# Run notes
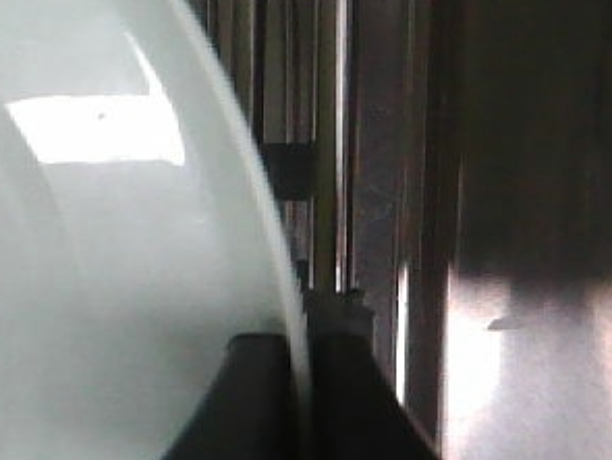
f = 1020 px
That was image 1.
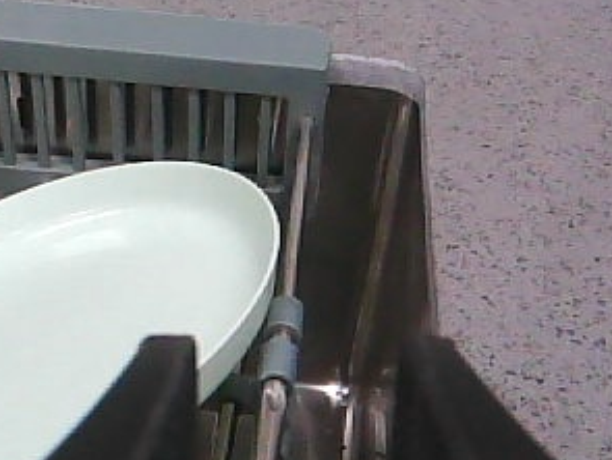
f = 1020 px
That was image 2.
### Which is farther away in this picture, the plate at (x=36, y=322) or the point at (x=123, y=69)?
the point at (x=123, y=69)

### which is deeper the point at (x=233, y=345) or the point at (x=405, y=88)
the point at (x=405, y=88)

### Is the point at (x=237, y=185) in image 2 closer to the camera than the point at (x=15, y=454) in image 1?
nope

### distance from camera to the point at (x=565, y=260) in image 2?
357 millimetres

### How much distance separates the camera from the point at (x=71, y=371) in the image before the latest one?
143 millimetres

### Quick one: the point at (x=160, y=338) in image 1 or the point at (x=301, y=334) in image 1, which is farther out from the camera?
the point at (x=160, y=338) in image 1

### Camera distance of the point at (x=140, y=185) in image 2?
435 millimetres

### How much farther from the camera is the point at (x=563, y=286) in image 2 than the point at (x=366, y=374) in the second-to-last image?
239 millimetres

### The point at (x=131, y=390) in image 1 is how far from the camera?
140 millimetres

